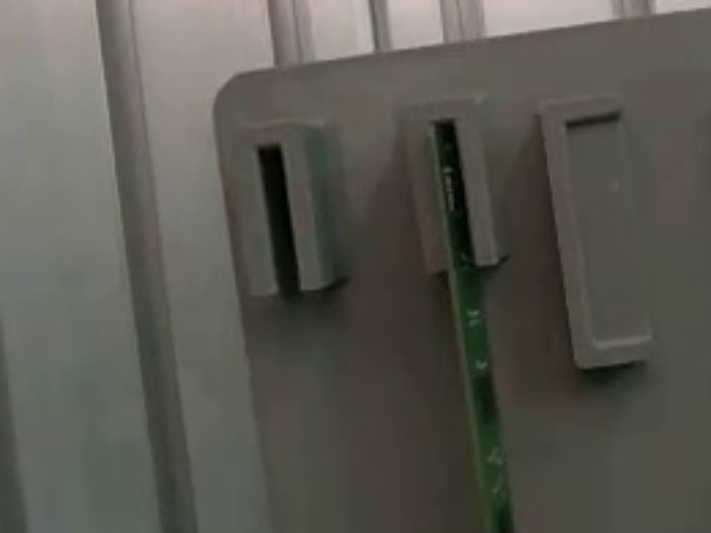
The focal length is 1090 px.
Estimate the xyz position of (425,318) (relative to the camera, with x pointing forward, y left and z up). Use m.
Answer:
(0.246, -0.016, -0.011)

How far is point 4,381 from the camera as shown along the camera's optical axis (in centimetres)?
26.9

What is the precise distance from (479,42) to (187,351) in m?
0.098

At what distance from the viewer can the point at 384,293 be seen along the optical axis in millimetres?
247

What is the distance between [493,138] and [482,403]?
5.8 centimetres

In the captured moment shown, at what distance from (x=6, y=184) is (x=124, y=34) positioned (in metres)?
0.044

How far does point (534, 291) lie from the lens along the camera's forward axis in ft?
0.791

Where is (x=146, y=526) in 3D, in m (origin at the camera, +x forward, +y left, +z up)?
(0.264, 0.047, -0.060)

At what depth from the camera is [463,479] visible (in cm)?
24.7

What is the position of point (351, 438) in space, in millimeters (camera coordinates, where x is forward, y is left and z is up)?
(250, 0, -39)

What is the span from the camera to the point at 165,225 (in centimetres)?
25.9

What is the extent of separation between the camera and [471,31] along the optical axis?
0.817 feet

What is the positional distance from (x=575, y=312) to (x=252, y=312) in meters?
0.073

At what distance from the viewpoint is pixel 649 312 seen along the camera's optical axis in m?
0.231

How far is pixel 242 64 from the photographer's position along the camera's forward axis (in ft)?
0.836

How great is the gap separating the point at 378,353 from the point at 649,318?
0.200ft

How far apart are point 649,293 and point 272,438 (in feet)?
0.300

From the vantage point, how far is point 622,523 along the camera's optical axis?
243 mm
